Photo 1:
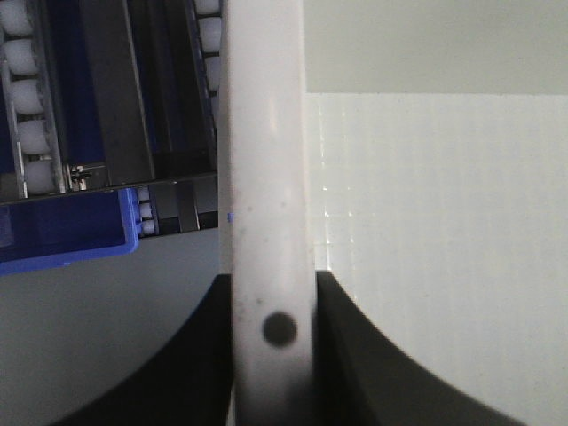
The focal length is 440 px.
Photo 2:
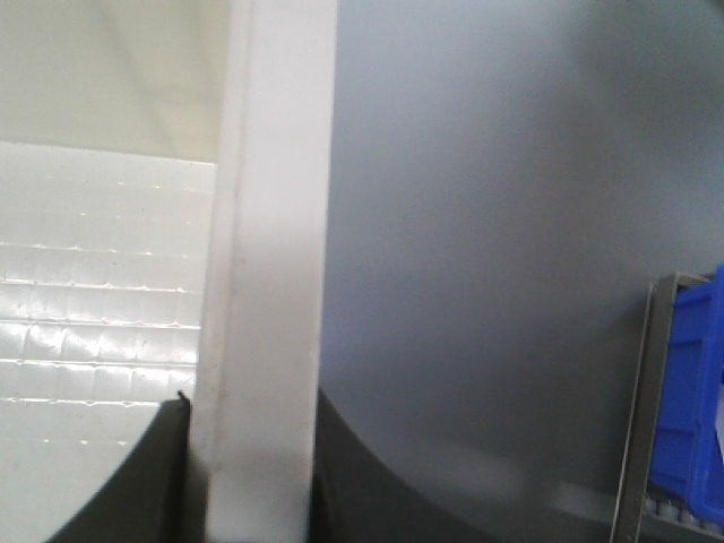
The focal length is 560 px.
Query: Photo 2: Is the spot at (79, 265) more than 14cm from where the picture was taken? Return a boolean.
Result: True
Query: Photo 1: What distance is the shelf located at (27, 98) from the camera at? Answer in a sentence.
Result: The shelf located at (27, 98) lies at roughly 36.3cm from the camera.
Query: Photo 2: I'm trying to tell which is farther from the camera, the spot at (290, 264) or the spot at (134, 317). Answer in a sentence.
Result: Of the spot at (290, 264) and the spot at (134, 317), the one farther from the camera is the spot at (134, 317).
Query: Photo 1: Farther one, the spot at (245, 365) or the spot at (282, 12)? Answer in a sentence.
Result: Between the spot at (245, 365) and the spot at (282, 12), the greater distance from the camera belongs to the spot at (282, 12).
